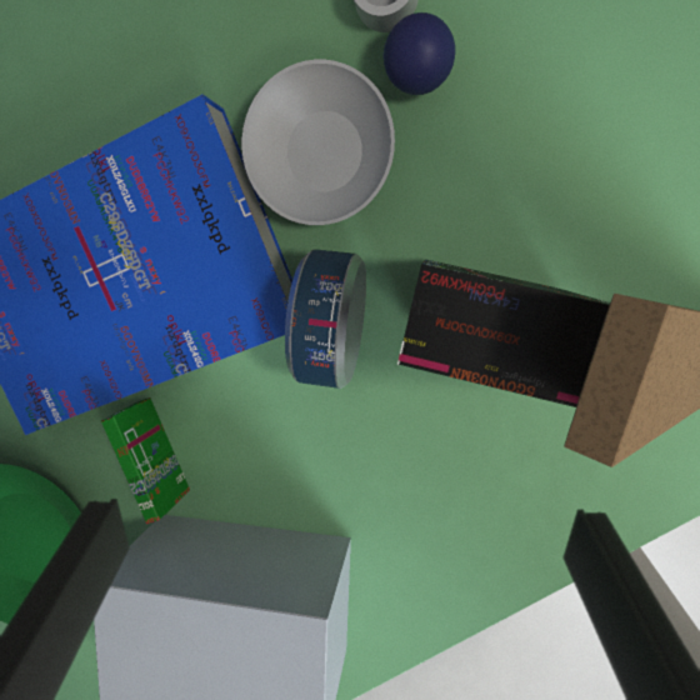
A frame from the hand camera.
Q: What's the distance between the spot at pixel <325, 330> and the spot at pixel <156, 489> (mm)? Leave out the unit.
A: 194
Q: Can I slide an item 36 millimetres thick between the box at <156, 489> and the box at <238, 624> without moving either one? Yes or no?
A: No
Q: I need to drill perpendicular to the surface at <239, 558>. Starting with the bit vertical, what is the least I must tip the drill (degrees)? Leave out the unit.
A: 90
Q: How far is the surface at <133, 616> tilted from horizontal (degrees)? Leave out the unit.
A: 0
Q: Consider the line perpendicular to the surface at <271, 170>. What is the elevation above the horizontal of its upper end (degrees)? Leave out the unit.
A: 46
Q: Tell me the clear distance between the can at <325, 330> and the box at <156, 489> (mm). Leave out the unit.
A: 135
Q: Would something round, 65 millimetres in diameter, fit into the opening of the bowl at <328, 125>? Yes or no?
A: Yes
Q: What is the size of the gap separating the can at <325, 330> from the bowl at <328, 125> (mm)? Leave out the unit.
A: 17
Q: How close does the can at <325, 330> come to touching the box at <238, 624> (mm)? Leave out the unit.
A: 133
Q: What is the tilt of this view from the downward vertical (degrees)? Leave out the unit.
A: 14
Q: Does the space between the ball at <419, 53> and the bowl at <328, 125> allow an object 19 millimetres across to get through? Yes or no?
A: No
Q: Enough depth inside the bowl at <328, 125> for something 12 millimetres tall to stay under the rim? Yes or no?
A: Yes
